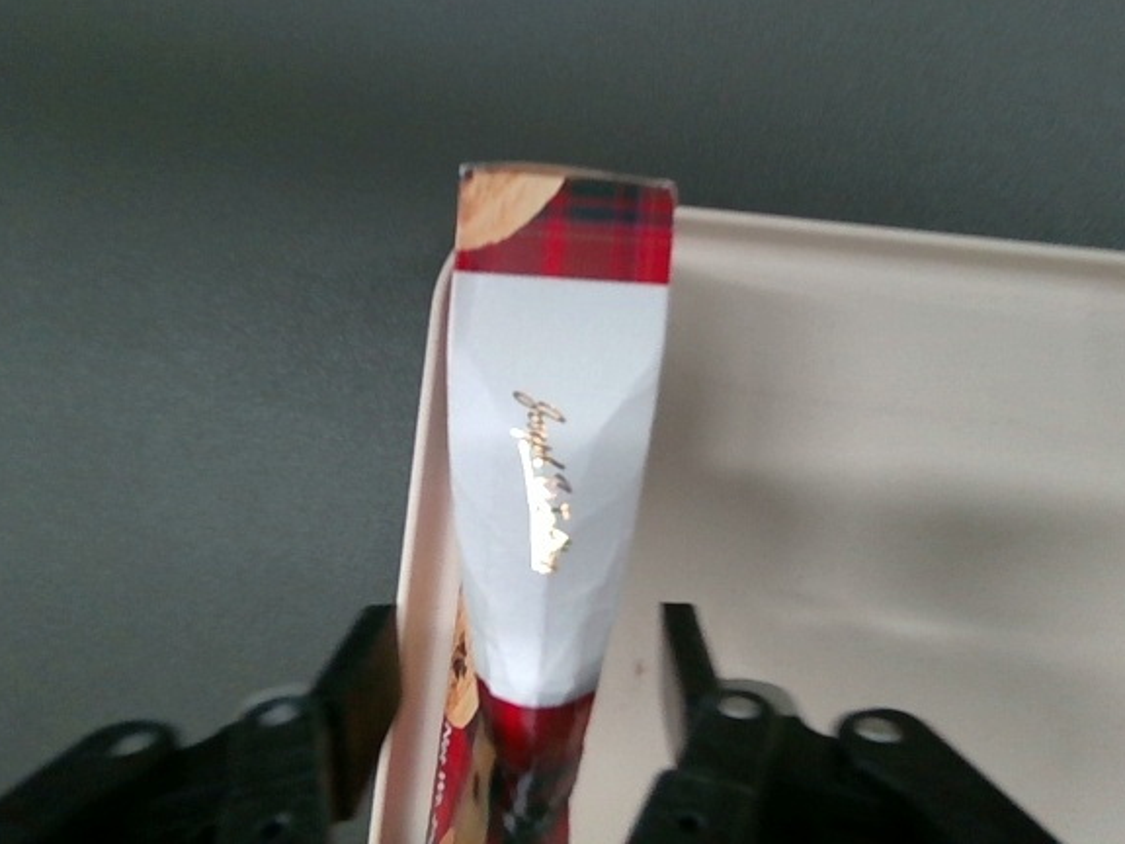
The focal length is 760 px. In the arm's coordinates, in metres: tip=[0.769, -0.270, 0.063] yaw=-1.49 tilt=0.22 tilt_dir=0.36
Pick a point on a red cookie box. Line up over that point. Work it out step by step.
Red cookie box: at (551, 495)
Going straight down, the gripper lands at: (521, 627)
Error right in the image: about 0.011 m
Error up in the image: about 0.032 m
Image right, in the arm's axes = (cos(yaw), sin(yaw)) = (cos(-1.49), sin(-1.49)) = (0.081, -0.997)
Image up, in the arm's axes = (-sin(yaw), cos(yaw)) = (0.997, 0.081)
Move = error right * image right + error up * image up = 0.011 * (0.081, -0.997) + 0.032 * (0.997, 0.081) = (0.033, -0.008) m
Target = tip + move = (0.769, -0.270) + (0.033, -0.008) = (0.802, -0.278) m
Distance to move = sqrt(0.033^2 + (-0.008)^2) = 0.034 m
Lined up to begin with (within 0.02 m)? 0.034 >= 0.02, so no
